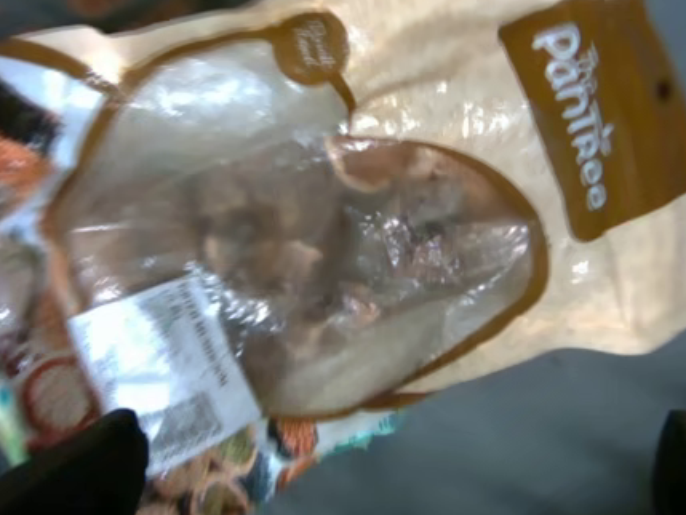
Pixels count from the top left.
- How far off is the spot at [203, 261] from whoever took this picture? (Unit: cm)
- around 14.6 centimetres
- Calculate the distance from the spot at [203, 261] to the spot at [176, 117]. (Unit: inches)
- around 1.7 inches
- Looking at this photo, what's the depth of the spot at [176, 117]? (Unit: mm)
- around 154 millimetres
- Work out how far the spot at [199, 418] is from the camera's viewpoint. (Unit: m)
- around 0.148 metres
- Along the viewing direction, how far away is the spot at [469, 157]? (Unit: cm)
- around 14.8 centimetres
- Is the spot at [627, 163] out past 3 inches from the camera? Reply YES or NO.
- YES
